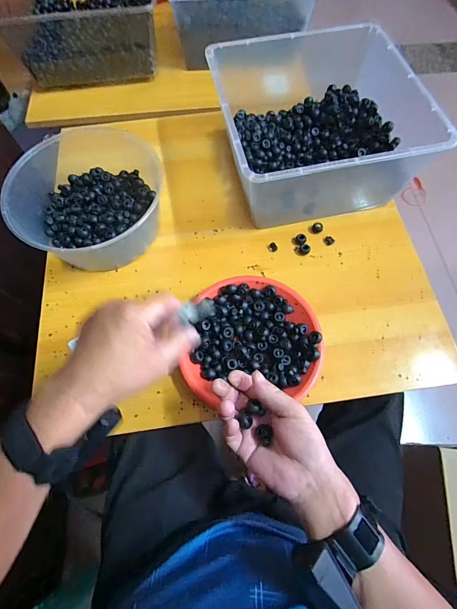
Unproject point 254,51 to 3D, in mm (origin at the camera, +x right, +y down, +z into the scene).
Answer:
(54, -521, 654)

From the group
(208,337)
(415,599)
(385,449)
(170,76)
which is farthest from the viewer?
(170,76)

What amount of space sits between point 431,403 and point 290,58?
0.928 meters

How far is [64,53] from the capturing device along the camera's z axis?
2.179ft

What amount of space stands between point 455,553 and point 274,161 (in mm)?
696

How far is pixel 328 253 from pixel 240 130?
0.269m

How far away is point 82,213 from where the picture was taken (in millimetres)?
522

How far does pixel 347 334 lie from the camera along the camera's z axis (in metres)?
0.471

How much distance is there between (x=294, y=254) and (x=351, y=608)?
0.416m

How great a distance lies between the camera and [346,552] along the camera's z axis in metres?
0.300

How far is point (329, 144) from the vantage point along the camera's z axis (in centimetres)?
56.1

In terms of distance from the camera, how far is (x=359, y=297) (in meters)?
0.496

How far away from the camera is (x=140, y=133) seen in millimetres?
631

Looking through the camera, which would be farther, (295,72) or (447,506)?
(295,72)

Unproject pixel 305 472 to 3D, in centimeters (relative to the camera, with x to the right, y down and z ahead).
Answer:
(7.4, 16.1, 31.7)

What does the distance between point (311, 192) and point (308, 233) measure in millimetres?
71

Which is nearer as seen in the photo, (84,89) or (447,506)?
(447,506)

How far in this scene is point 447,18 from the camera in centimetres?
144.7

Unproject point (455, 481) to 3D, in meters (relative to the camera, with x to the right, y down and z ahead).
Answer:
(0.382, 0.298, 0.553)

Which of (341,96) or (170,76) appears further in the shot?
(170,76)

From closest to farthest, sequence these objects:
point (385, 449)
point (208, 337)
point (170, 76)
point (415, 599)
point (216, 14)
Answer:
point (415, 599) < point (208, 337) < point (385, 449) < point (216, 14) < point (170, 76)

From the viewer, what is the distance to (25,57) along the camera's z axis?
619 mm

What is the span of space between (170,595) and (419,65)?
188.1 cm
